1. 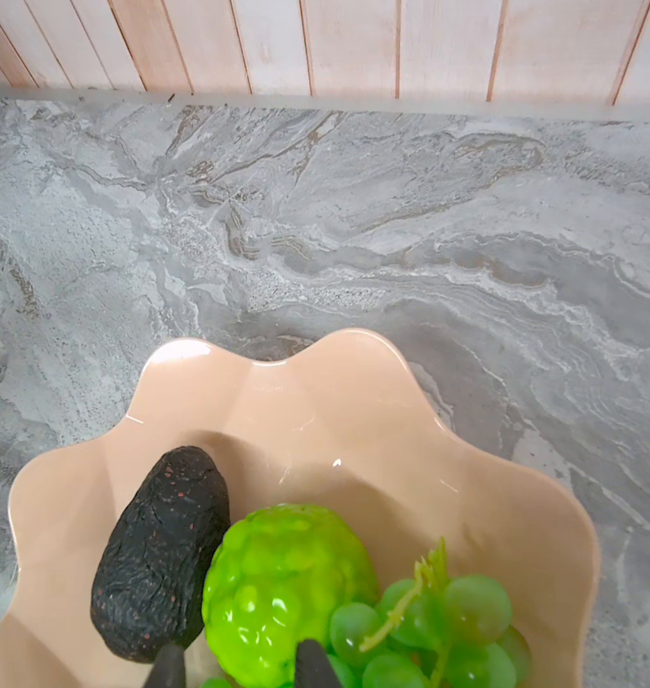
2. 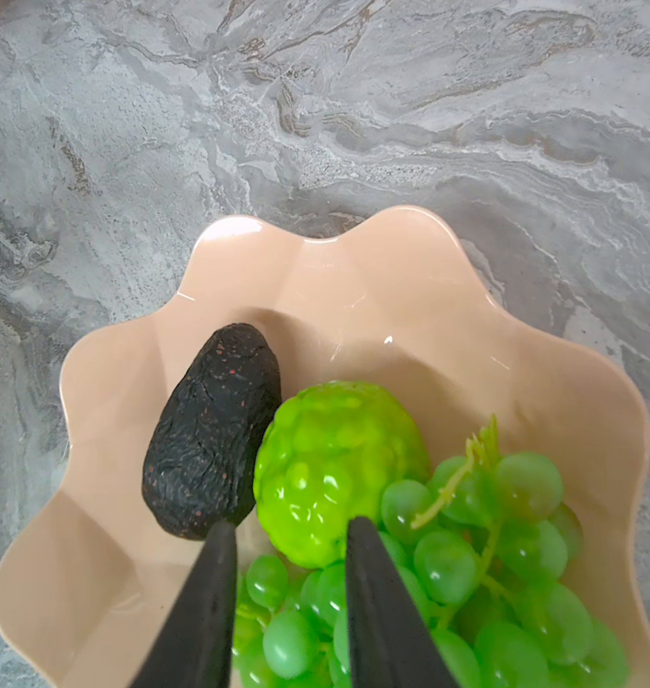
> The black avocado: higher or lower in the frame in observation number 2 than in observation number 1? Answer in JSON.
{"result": "higher"}
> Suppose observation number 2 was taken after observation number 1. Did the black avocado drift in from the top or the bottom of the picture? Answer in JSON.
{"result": "the bottom"}
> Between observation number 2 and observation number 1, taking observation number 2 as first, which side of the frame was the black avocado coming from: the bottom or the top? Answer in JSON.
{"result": "the top"}
